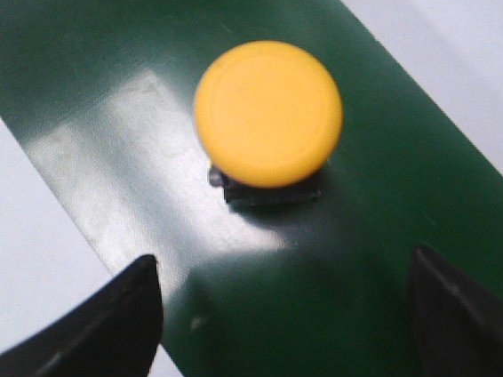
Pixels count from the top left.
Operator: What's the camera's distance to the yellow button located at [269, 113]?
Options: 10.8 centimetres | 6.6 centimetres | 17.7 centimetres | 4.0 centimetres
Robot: 10.8 centimetres
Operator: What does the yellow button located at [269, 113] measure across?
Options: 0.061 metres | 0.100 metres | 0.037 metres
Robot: 0.037 metres
